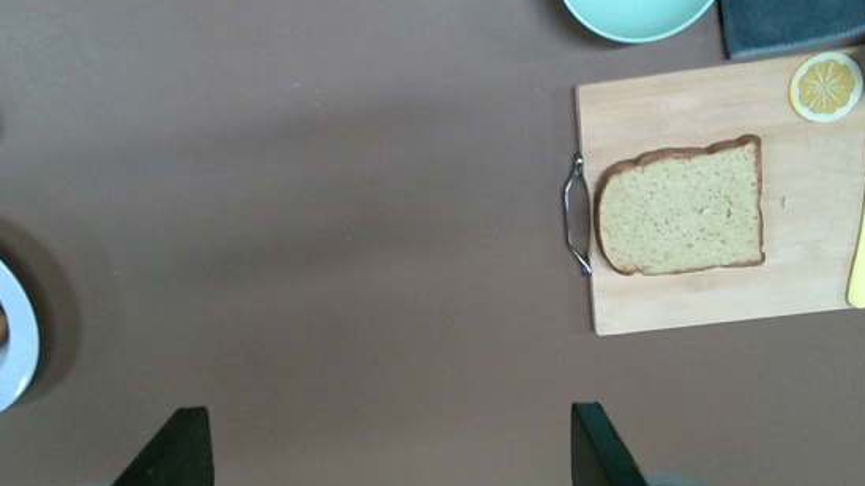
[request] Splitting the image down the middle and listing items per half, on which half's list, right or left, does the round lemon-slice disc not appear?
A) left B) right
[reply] A)
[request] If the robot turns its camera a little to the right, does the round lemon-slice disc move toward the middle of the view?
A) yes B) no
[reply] A)
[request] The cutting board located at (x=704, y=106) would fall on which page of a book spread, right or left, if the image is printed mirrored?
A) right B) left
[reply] B)
